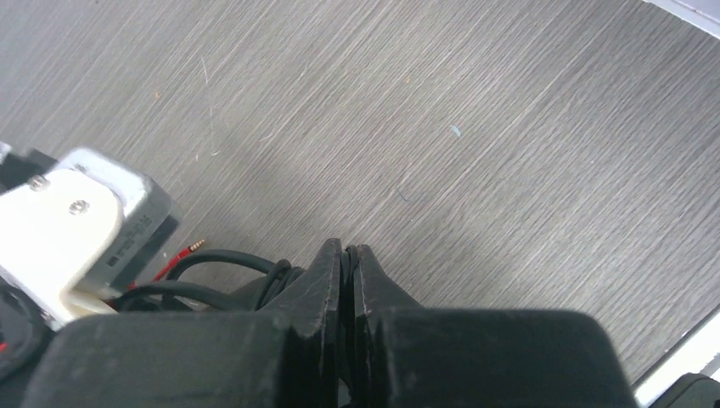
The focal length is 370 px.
The depth at the surface at (407, 271) is 25.3cm.
Seen from the camera, the surface at (70, 36) lies at a depth of 38.3cm.
Relative to the camera, the surface at (504, 175) sits at a depth of 24.6cm.
The direct distance between the surface at (692, 301) and the surface at (504, 175) works out to 12.5cm.
Taking depth into account, the surface at (407, 271) and the surface at (70, 36) are 42.6cm apart.
